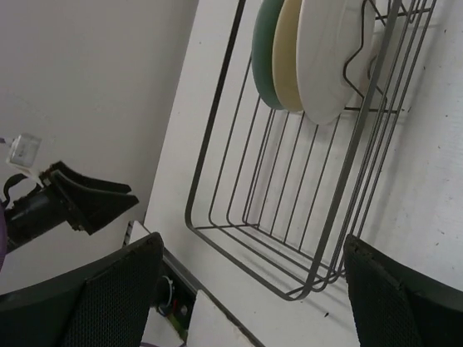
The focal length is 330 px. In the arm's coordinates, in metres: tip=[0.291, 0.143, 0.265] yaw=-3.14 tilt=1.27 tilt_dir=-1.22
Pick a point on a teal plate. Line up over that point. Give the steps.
Teal plate: at (264, 50)
Spot straight below the gripper: (447, 262)
Error right in the picture ≈ -0.116 m
Error up in the picture ≈ 0.226 m
Picture right, in the arm's axes = (cos(yaw), sin(yaw)) = (cos(-3.14), sin(-3.14)) = (-1.000, -0.002)
Picture up, in the arm's axes = (-sin(yaw), cos(yaw)) = (0.002, -1.000)
Move = error right × picture right + error up × picture up = -0.116 × (-1.000, -0.002) + 0.226 × (0.002, -1.000) = (0.116, -0.226) m
Goal = tip + move = (0.291, 0.143) + (0.116, -0.226) = (0.407, -0.083) m
Length of the move = √(0.116² + (-0.226)²) = 0.254 m
Lined up before moving (within 0.02 m)? 0.254 ≥ 0.02, so no
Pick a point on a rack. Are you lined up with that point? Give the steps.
Rack: at (249, 193)
Spot straight below the gripper: (447, 262)
Error right in the picture ≈ -0.301 m
Error up in the picture ≈ 0.125 m
Picture right, in the arm's axes = (cos(yaw), sin(yaw)) = (cos(-3.14), sin(-3.14)) = (-1.000, -0.002)
Picture up, in the arm's axes = (-sin(yaw), cos(yaw)) = (0.002, -1.000)
Move = error right × picture right + error up × picture up = -0.301 × (-1.000, -0.002) + 0.125 × (0.002, -1.000) = (0.301, -0.124) m
Goal = tip + move = (0.291, 0.143) + (0.301, -0.124) = (0.592, 0.019) m
Length of the move = √(0.301² + (-0.124)²) = 0.326 m
Lined up (within 0.02 m)? 0.326 ≥ 0.02, so no
